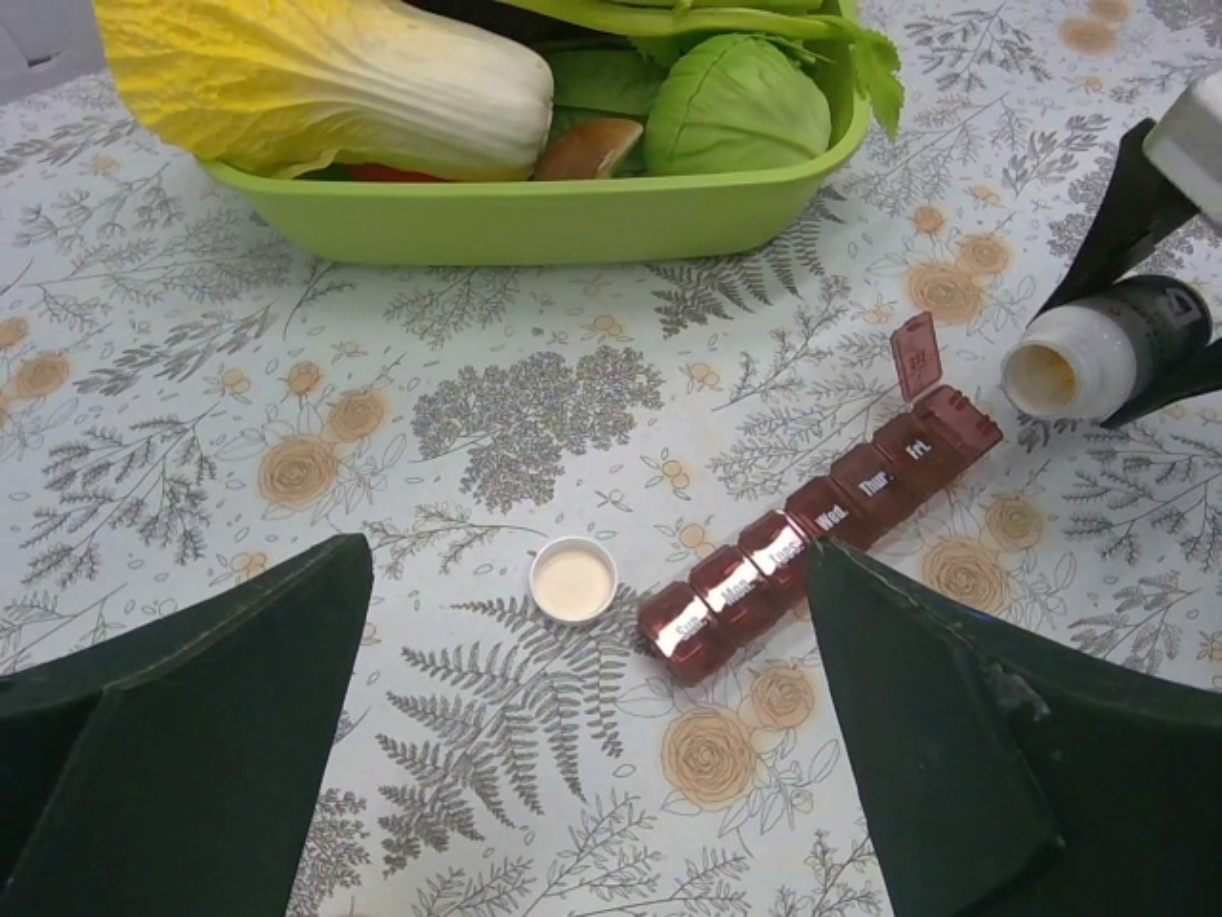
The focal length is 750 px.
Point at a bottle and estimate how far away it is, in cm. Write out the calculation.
Pixel: (1093, 352)
Opposite edges: (1018, 406), (1184, 285)
Size in pixels = sqrt((1184 - 1018)**2 + (406 - 285)**2) = 205 px
Real size ~ 8.9 cm
Distance = focal length * real size / size in pixels = 750 * 8.9 / 205 = 32.6 cm
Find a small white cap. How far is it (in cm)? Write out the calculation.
Pixel: (575, 577)
Opposite edges: (529, 580), (617, 580)
Size in pixels = 617 - 529 = 88 px
Real size ~ 4.1 cm
Distance = focal length * real size / size in pixels = 750 * 4.1 / 88 = 34.9 cm
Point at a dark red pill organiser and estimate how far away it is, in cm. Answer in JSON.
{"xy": [739, 591], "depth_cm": 31.9}
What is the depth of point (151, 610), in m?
0.34
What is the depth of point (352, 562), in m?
0.14
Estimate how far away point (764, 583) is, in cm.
32.1
